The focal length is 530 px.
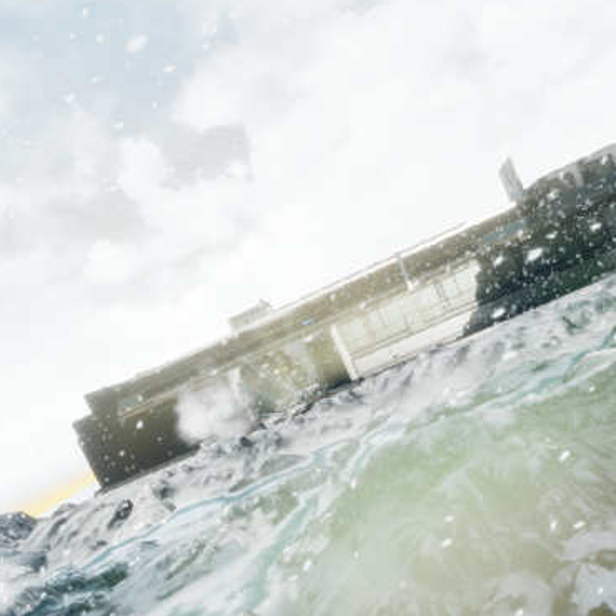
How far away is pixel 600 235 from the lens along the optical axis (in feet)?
71.6

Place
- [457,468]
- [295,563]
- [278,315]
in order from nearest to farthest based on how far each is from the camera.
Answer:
[457,468] → [295,563] → [278,315]

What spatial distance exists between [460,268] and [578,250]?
4.98 meters

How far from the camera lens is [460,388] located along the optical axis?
17490 millimetres

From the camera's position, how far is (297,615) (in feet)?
24.9

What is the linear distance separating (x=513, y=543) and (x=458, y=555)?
0.72 meters

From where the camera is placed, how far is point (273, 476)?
1792 centimetres

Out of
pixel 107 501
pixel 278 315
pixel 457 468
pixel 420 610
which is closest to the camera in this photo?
pixel 420 610

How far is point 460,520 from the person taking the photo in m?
6.73

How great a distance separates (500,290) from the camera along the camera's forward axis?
22745mm

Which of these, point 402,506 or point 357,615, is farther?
point 402,506

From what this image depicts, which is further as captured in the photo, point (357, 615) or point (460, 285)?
point (460, 285)

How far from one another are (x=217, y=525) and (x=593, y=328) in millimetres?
13558

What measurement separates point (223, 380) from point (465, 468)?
737 inches

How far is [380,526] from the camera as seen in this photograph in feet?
27.2

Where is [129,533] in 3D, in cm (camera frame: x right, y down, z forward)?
(-631, 810, 1879)

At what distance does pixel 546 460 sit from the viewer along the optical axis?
6884mm

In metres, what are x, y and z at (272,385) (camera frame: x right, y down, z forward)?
(-2.17, 5.06, 33.79)

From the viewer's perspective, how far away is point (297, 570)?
9.24 metres

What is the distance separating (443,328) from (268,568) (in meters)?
15.4

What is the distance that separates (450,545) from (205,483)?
49.4 ft

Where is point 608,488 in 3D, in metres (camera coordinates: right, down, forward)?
(3.88, 2.33, 6.27)

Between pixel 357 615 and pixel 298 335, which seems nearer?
pixel 357 615
